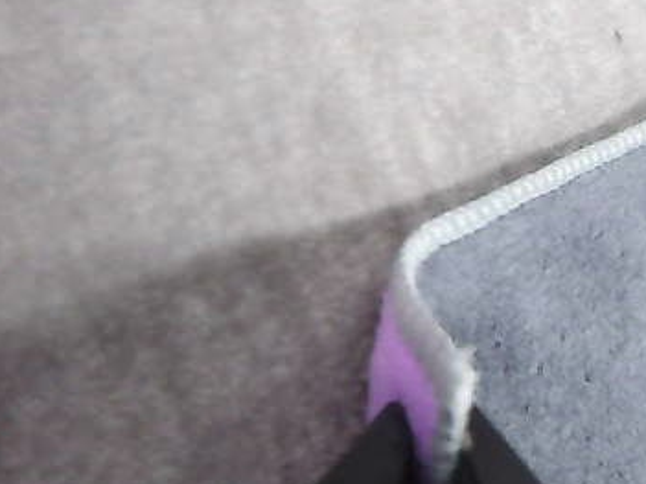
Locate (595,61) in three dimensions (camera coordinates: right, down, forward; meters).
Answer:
(0.072, -0.048, 0.214)

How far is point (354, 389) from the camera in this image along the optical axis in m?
0.150

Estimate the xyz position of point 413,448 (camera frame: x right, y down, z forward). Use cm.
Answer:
(1.2, 2.9, 11.5)

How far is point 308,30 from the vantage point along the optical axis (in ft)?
0.522

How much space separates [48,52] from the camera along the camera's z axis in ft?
0.425

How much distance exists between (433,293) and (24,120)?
78 mm

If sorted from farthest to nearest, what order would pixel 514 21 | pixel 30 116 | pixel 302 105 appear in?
pixel 514 21
pixel 302 105
pixel 30 116

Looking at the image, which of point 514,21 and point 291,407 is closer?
point 291,407

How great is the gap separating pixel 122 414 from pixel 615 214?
12.8 centimetres

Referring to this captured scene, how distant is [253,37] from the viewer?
151 mm

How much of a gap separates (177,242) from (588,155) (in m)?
0.109

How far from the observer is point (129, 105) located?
13.6 cm

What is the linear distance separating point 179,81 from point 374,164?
0.135ft

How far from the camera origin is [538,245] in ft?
0.594

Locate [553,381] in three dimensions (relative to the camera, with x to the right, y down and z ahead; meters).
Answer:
(0.049, 0.030, 0.176)

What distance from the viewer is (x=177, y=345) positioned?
133mm

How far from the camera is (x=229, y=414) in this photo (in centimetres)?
13.6

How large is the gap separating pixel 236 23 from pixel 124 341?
0.059m

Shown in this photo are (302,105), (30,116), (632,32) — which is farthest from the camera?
(632,32)

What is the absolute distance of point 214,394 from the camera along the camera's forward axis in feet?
0.443

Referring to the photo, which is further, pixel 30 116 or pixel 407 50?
pixel 407 50

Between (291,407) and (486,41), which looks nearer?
(291,407)

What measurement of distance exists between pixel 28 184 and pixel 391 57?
77mm
